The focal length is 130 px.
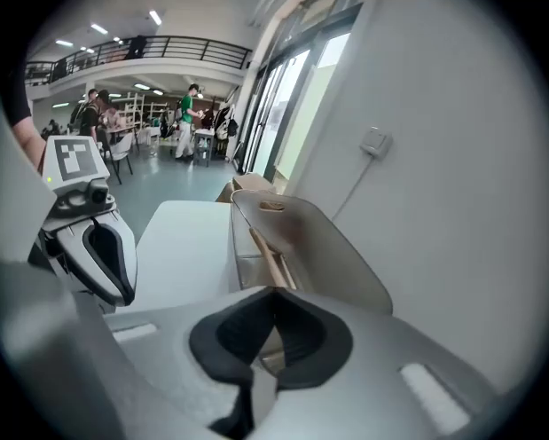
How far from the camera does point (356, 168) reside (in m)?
0.436

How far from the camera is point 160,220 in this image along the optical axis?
45.8 centimetres

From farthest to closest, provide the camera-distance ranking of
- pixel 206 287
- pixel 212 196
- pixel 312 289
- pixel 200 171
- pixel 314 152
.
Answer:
1. pixel 200 171
2. pixel 212 196
3. pixel 314 152
4. pixel 312 289
5. pixel 206 287

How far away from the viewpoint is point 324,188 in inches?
22.74

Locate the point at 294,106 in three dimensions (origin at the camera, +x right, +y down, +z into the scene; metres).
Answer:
(0.219, -1.308, 1.254)

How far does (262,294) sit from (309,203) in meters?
0.362

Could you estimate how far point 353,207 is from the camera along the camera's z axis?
1.487 feet

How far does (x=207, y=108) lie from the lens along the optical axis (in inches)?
125.16

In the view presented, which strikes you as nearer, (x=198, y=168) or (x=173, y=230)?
(x=173, y=230)

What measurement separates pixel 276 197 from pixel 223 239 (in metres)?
0.275

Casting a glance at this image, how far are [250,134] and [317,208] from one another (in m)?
2.941

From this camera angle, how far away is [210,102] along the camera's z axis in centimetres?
306.6

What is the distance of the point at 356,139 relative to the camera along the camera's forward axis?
1.377 ft

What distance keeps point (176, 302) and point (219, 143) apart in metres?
3.794

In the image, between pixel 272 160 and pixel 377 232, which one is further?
pixel 272 160

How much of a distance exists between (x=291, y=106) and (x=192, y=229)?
5.454ft

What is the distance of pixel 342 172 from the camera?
48.8 cm

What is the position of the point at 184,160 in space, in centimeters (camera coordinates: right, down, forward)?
(-226.5, -150.0, 282.7)

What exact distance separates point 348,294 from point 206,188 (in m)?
2.448

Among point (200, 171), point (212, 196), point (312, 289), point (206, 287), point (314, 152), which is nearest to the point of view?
point (206, 287)

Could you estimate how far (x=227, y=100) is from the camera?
3015 mm

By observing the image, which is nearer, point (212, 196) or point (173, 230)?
point (173, 230)

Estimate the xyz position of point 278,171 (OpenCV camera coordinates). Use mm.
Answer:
(55, -609, 1626)
